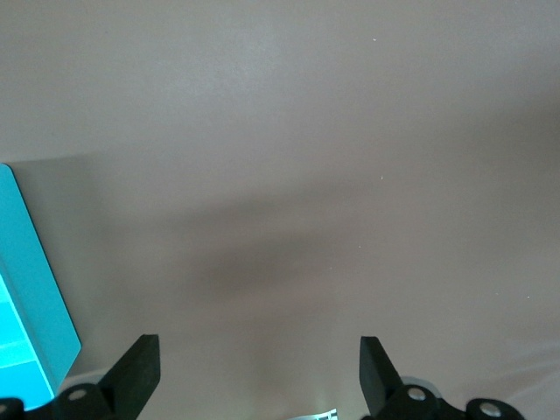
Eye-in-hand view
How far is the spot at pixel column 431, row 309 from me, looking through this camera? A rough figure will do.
60 centimetres
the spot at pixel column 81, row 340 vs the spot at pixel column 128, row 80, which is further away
the spot at pixel column 81, row 340
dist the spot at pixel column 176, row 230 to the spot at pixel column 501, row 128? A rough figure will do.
53 centimetres
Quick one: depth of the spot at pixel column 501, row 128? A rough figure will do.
53 centimetres
